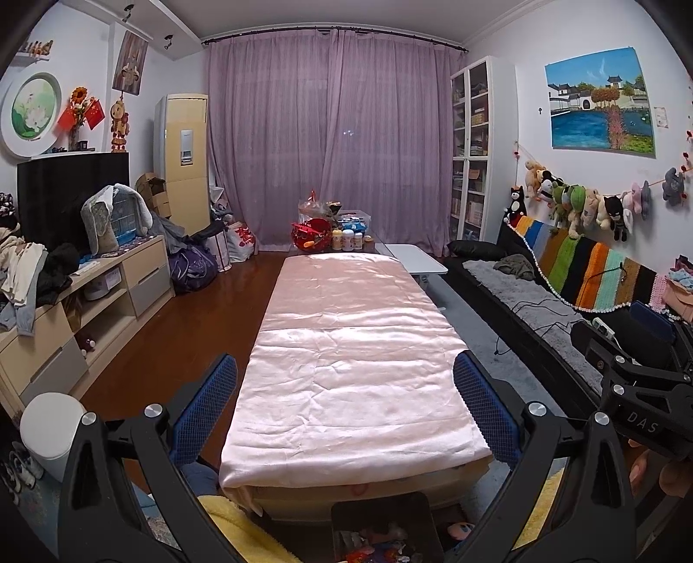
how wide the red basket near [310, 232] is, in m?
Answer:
0.208m.
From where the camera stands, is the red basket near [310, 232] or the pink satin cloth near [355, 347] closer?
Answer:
The pink satin cloth.
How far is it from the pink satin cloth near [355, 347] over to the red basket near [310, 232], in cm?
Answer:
82.8cm.
